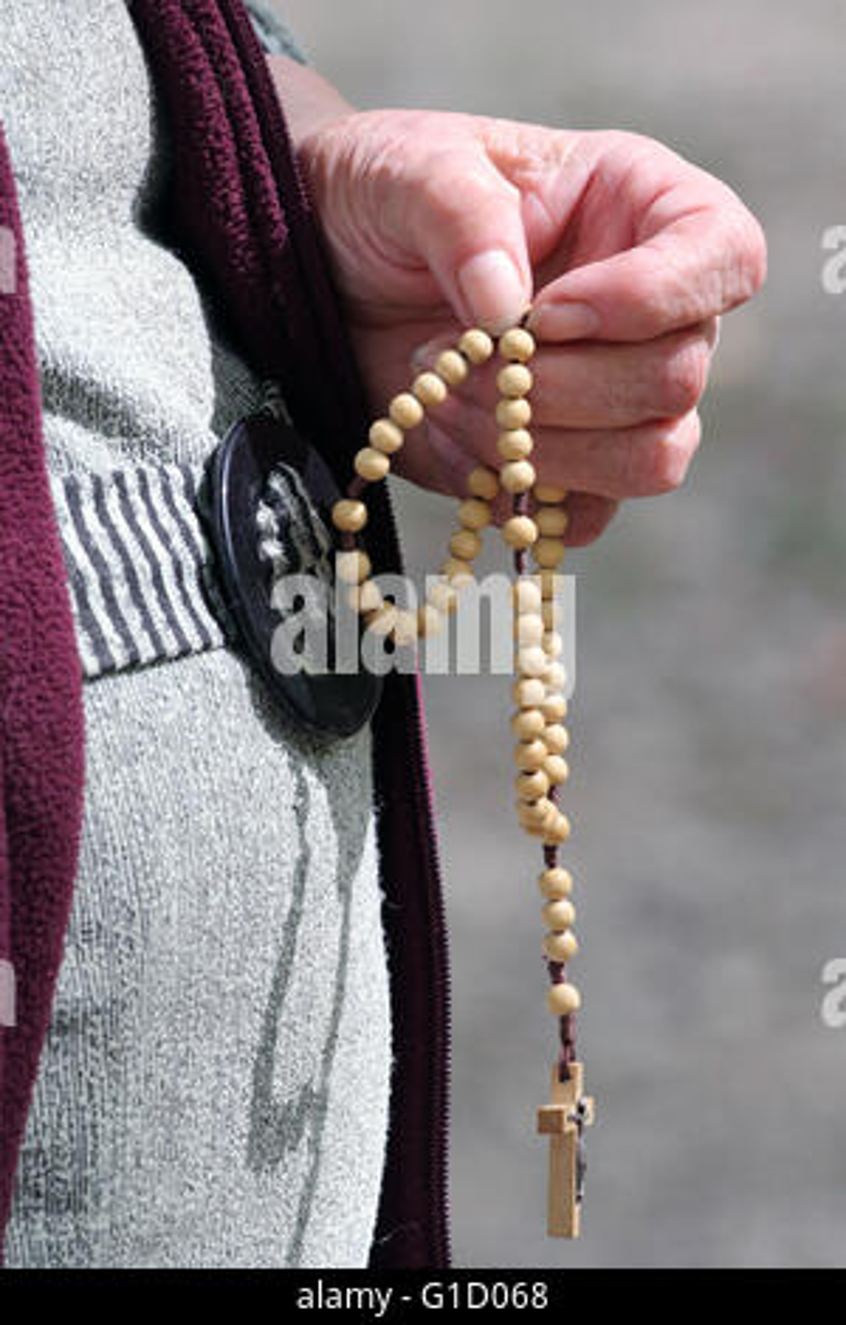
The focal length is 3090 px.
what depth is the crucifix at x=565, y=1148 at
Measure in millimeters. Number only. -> 681
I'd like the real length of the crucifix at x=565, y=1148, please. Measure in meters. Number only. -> 0.038
